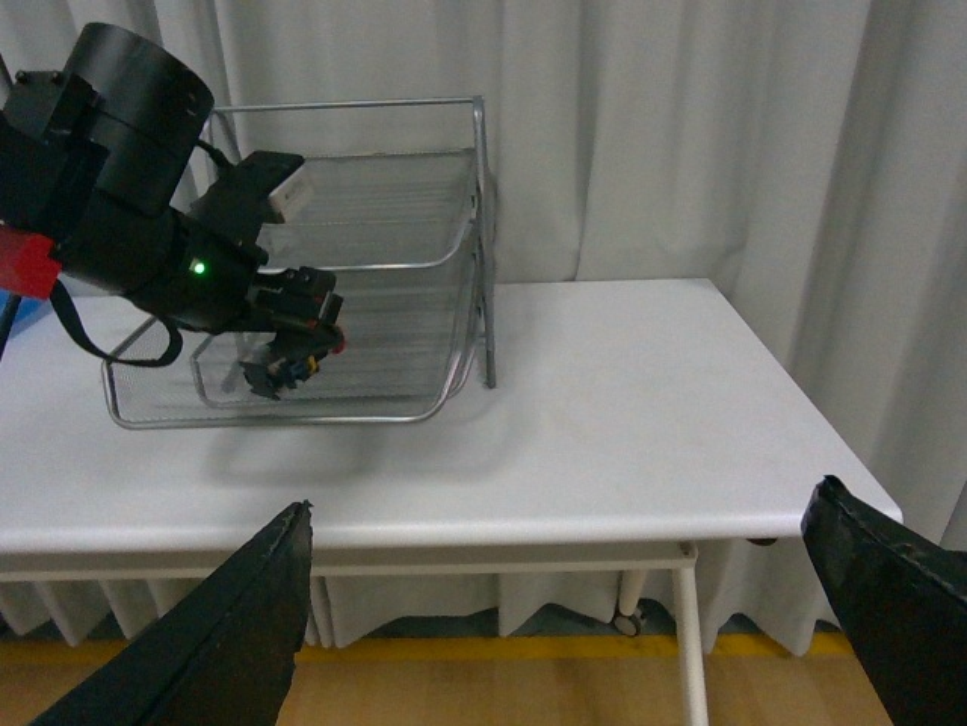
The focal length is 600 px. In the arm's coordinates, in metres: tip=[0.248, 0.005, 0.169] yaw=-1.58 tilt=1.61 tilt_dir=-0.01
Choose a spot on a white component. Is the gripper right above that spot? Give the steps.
White component: at (290, 197)
Where the gripper would land: below the picture
Offset right in the picture ≈ -0.124 m
Offset up in the picture ≈ 0.281 m
Picture right, in the arm's axes = (cos(yaw), sin(yaw)) = (cos(-1.58), sin(-1.58)) = (-0.009, -1.000)
Picture up, in the arm's axes = (-sin(yaw), cos(yaw)) = (1.000, -0.009)
Move = offset right * picture right + offset up * picture up = -0.124 * (-0.009, -1.000) + 0.281 * (1.000, -0.009) = (0.282, 0.121) m
Goal = tip + move = (0.248, 0.005) + (0.282, 0.121) = (0.530, 0.126) m
Distance to move = sqrt(0.282^2 + 0.121^2) = 0.307 m
Lined up (within 0.02 m)? 0.307 >= 0.02, so no
